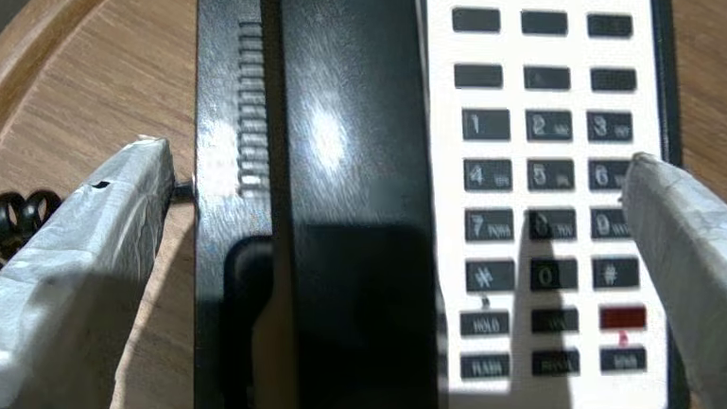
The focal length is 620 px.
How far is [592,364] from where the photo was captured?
0.189 meters

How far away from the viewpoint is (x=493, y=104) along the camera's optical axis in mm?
187

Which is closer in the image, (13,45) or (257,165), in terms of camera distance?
(257,165)

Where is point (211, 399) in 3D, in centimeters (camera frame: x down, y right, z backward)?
(5.4, -4.3, -17.1)

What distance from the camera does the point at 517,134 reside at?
0.614ft

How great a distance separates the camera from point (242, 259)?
0.171 metres

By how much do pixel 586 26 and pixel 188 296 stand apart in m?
0.156

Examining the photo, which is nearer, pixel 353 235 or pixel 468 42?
pixel 353 235

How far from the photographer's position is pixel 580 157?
189mm

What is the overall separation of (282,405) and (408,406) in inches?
1.08

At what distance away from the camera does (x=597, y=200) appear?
0.189m

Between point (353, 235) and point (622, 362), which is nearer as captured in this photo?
point (353, 235)

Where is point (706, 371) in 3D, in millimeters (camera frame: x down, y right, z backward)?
(28, 58, -105)

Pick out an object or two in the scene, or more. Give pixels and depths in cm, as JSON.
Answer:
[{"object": "grey keypad", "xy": [548, 178], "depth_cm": 18.7}, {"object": "long black plastic phone handset", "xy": [349, 157], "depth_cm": 13.4}]

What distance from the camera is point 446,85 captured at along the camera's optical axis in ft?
0.607

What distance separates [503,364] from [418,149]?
0.267ft

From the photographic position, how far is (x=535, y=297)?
18.6cm

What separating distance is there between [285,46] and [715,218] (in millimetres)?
92
